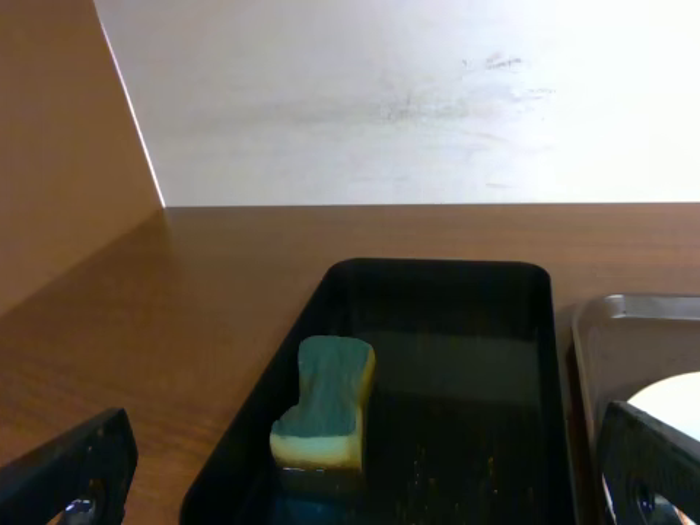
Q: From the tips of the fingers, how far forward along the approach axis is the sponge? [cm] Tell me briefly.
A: Still 13.5 centimetres.
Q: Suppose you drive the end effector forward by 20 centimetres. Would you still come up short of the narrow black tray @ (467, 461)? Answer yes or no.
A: no
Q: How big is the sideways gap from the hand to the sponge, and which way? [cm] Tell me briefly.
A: For the sponge: 3.0 centimetres to the left.
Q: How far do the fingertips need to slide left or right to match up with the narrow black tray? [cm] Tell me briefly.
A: For the narrow black tray: 5.9 centimetres to the right.
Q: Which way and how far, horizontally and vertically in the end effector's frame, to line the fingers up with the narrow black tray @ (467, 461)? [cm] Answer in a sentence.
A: Aligning the claw with the narrow black tray @ (467, 461) in the gripper's frame takes 5.9 centimetres to the right and 15.9 centimetres down.
